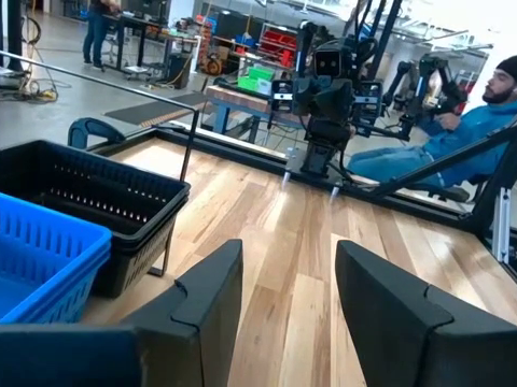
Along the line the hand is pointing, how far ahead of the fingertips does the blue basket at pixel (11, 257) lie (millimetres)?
About 102 millimetres

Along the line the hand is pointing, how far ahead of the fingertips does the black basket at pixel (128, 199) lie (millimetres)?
About 218 millimetres

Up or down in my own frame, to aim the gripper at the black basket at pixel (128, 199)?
Down

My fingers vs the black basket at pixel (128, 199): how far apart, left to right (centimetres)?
14.2 centimetres left

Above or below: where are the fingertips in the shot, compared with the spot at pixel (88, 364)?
Above

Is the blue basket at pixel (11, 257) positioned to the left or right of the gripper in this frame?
Left

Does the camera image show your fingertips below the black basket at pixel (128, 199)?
Yes

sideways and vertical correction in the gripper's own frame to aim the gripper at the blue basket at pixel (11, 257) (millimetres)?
176 millimetres left; 59 millimetres down

